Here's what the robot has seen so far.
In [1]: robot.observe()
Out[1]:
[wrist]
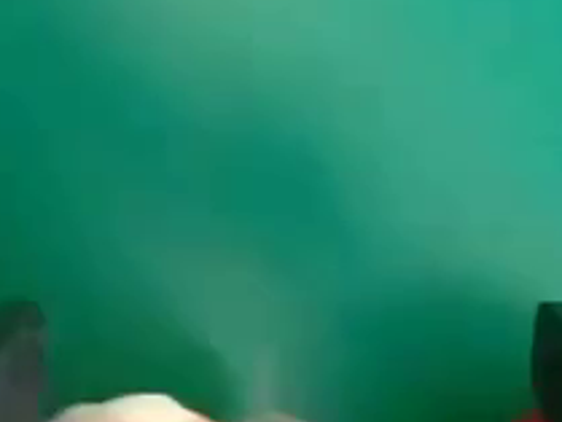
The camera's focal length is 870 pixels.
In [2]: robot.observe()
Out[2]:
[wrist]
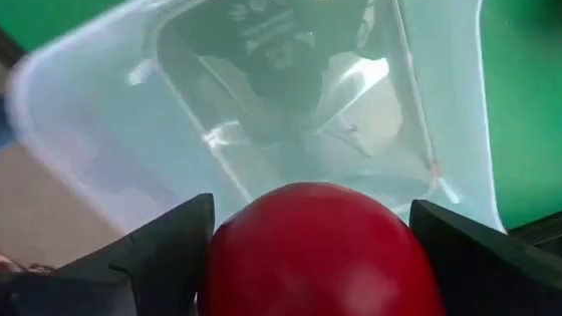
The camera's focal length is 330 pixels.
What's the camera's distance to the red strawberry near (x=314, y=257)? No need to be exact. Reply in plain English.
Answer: The red strawberry near (x=314, y=257) appears at a camera distance of 68 mm.
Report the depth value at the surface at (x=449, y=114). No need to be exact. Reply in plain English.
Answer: From where the picture was taken, the surface at (x=449, y=114) is about 191 mm away.
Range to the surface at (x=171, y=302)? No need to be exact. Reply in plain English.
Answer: Along the camera's viewing axis, the surface at (x=171, y=302) is 76 mm out.
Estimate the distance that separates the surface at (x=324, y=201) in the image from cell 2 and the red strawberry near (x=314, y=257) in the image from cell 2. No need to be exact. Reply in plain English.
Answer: The straight-line distance between the surface at (x=324, y=201) in the image from cell 2 and the red strawberry near (x=314, y=257) in the image from cell 2 is 16 mm.
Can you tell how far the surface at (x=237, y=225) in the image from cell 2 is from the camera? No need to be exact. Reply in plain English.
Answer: The camera sees the surface at (x=237, y=225) in the image from cell 2 at a depth of 82 mm.
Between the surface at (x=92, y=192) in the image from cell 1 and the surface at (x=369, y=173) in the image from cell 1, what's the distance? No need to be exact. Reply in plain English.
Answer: The segment joining the surface at (x=92, y=192) in the image from cell 1 and the surface at (x=369, y=173) in the image from cell 1 has a length of 43 mm.
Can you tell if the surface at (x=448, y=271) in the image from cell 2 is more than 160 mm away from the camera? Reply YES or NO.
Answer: NO
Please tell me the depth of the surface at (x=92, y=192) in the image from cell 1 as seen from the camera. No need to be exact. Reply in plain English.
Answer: The distance from the camera to the surface at (x=92, y=192) in the image from cell 1 is 122 mm.
